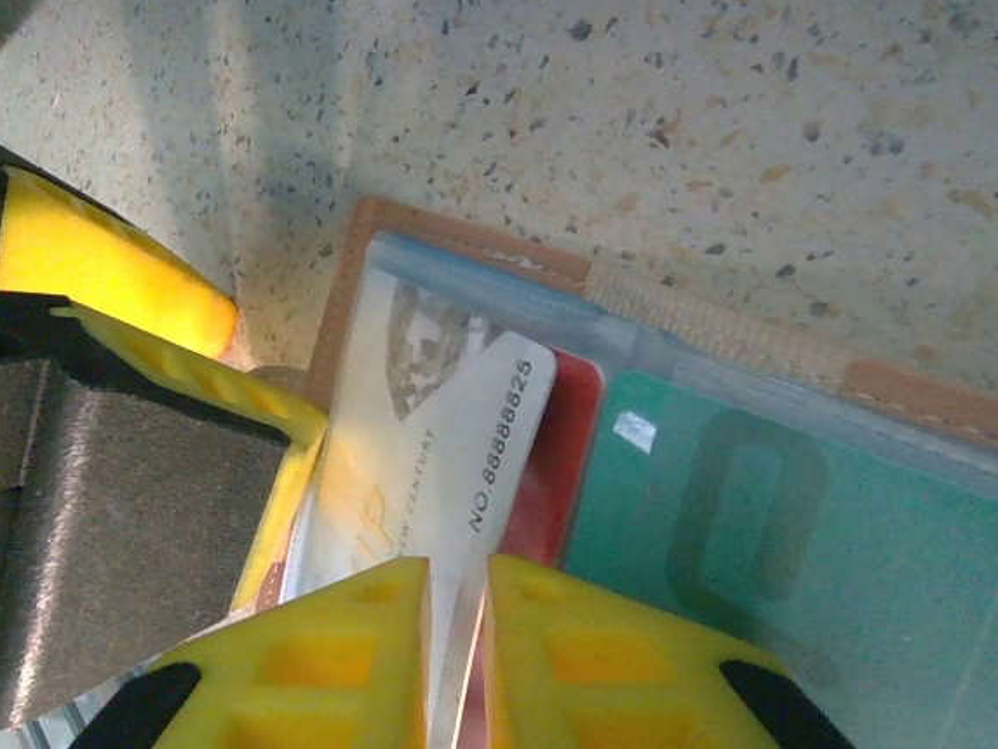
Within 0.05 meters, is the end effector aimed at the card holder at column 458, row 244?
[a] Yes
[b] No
a
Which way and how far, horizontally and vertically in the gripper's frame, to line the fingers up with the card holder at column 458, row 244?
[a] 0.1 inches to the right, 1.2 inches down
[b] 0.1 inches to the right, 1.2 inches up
b
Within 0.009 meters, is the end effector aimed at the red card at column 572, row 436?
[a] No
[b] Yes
a
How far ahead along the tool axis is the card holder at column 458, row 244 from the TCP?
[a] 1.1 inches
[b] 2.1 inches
b
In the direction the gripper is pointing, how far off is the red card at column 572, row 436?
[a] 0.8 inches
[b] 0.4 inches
a
